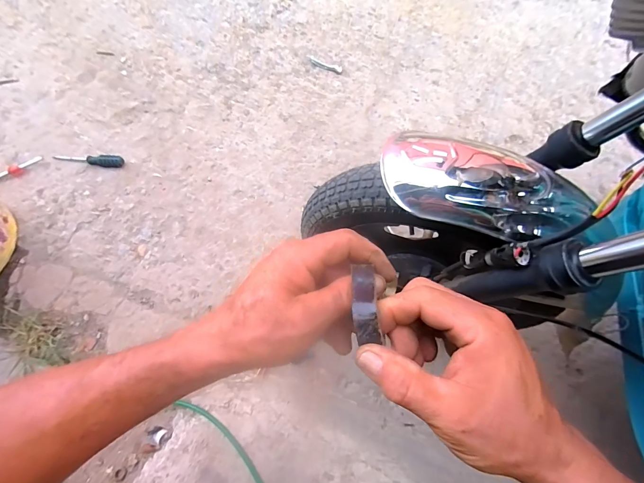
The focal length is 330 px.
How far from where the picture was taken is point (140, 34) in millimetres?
1119

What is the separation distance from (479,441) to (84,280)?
2.900ft

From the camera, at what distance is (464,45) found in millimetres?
1149

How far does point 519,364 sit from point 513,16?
1537mm

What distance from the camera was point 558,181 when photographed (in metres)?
0.36

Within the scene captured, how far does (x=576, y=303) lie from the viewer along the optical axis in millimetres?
435

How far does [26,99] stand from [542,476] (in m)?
1.41

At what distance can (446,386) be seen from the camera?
0.582 ft

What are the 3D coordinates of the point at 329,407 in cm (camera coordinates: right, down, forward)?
(1.5, 33.9, 66.5)

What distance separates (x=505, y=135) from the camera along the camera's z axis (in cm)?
100.6

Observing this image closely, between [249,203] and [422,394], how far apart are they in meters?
0.76

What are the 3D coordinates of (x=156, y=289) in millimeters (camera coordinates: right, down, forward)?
(-392, 113, 775)

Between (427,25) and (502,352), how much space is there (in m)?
1.37

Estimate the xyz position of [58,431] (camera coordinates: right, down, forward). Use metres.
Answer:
(-0.163, 0.118, 0.202)

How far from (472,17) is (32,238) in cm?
158.6

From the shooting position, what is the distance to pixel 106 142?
0.93 meters

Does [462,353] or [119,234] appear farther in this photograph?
[119,234]

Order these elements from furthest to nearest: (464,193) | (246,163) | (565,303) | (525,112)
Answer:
(525,112) > (246,163) > (565,303) > (464,193)

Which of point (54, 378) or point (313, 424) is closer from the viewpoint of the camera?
point (54, 378)

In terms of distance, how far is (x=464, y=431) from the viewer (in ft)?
0.55

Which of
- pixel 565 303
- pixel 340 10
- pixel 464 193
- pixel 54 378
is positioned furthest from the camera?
pixel 340 10

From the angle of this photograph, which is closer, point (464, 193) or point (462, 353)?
point (462, 353)

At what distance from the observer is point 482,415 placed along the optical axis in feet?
0.56
